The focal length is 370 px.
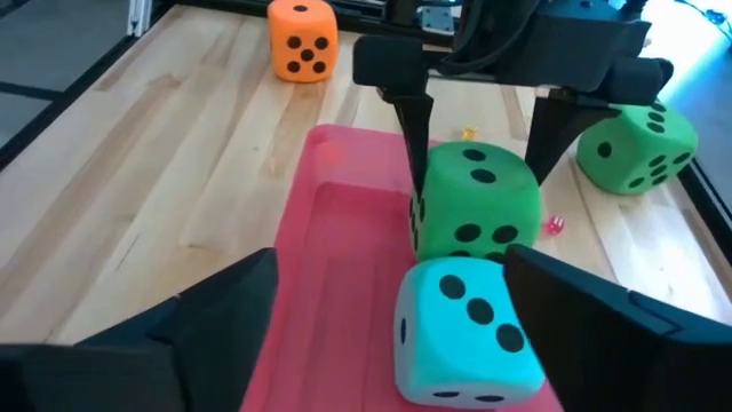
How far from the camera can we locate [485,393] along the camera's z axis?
218 mm

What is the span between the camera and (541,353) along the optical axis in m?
0.091

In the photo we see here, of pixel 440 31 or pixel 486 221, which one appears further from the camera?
pixel 440 31

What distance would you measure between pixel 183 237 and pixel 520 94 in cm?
47.5

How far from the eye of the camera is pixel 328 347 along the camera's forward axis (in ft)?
0.919

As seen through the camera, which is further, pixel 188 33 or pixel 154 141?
pixel 188 33

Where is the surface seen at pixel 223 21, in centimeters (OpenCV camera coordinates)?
(-21.7, -28.3, 57.2)

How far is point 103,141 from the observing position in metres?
0.385

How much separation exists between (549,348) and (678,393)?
32 mm

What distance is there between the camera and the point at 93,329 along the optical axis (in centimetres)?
26.8

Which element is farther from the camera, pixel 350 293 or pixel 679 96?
pixel 679 96

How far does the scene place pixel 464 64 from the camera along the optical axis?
8.60 inches

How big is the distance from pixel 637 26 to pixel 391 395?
260mm

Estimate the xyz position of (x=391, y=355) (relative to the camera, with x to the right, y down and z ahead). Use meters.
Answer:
(0.021, 0.114, 0.281)

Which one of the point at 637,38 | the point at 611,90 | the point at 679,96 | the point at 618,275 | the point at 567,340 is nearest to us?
the point at 567,340

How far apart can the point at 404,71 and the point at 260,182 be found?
0.214 m

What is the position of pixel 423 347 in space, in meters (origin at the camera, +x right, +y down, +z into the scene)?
(0.034, 0.082, 0.213)

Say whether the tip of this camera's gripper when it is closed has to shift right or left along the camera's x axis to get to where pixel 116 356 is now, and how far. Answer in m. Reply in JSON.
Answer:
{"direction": "left", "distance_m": 0.042}

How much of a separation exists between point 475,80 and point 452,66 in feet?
0.084

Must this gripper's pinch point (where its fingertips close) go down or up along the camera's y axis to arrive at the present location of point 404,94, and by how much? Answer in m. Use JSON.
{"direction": "up", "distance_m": 0.083}

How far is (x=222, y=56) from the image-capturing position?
51.0 centimetres

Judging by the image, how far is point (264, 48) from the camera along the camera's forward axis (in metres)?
0.532

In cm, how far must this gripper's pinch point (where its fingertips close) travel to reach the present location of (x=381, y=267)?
22.2

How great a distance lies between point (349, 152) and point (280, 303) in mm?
154

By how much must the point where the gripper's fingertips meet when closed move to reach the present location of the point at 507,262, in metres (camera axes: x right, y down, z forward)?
(0.031, -0.002, -0.002)

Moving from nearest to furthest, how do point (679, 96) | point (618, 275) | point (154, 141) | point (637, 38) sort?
point (637, 38) < point (618, 275) < point (154, 141) < point (679, 96)

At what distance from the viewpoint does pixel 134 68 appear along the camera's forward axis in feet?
1.540
